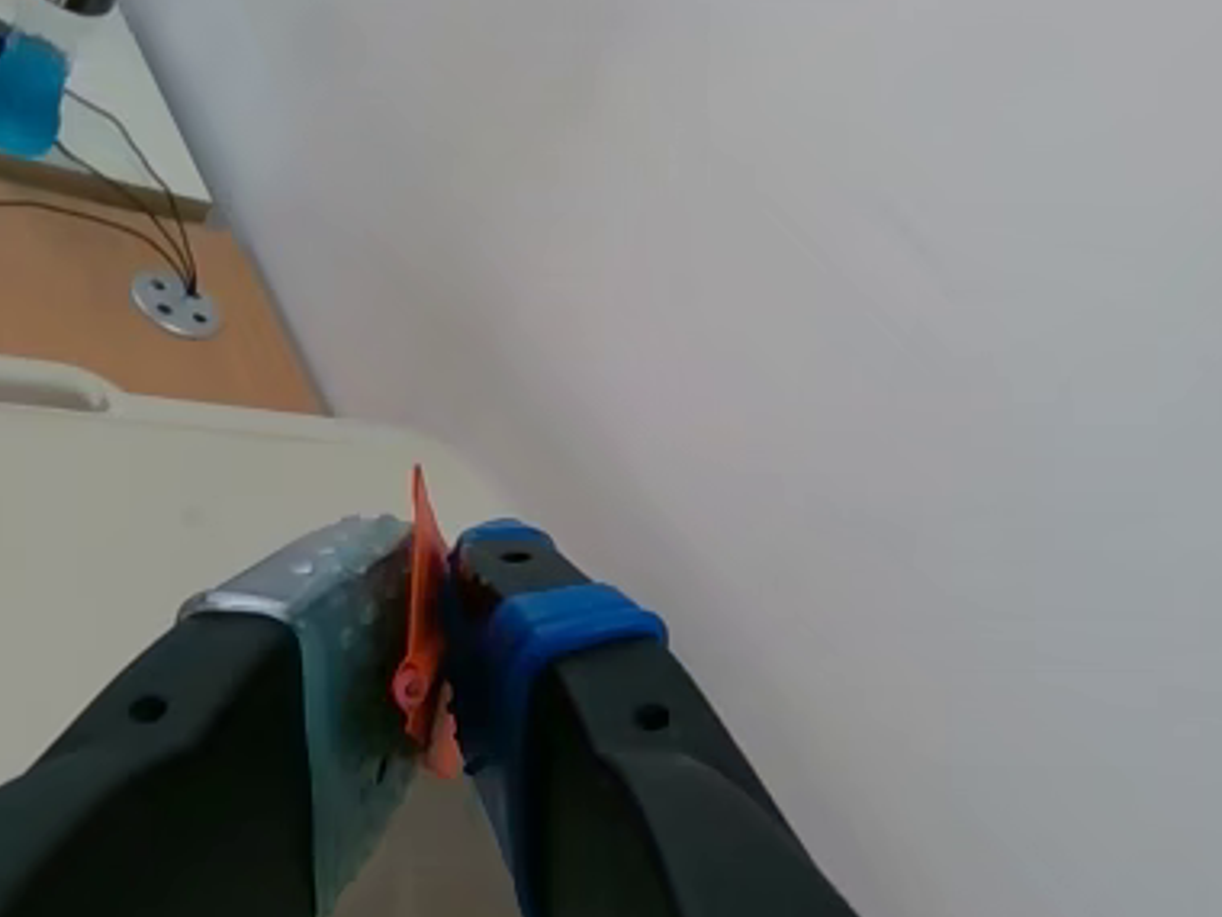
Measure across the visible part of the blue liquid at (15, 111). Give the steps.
Physical size ≈ 9.0 cm
Edges: (2, 151), (39, 41)
Size in pixels = √((39 - 2)² + (151 - 41)²) = 116 px
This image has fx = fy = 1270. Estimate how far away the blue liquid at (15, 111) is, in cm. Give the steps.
Distance = focal length × physical size / size in pixels = 1270 × 9.0 / 116 = 98.5 cm
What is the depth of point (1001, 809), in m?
0.629
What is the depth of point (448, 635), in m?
0.126
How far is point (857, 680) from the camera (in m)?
0.690
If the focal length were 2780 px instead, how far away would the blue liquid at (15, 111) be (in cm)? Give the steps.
Distance = focal length × physical size / size in pixels = 2780 × 9.0 / 116 = 215.7 cm
